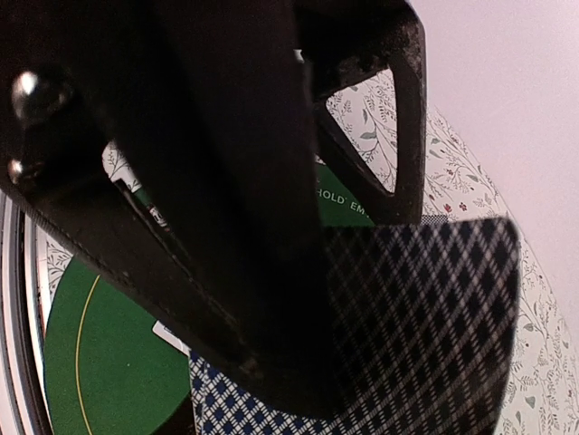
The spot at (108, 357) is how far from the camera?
It's about 0.22 metres away.
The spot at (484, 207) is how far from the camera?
It's about 0.46 metres away.
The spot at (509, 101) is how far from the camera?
It's about 0.44 metres away.
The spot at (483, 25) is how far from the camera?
It's about 0.43 metres away.
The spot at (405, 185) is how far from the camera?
It's about 0.11 metres away.
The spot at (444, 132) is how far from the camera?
It's about 0.54 metres away.
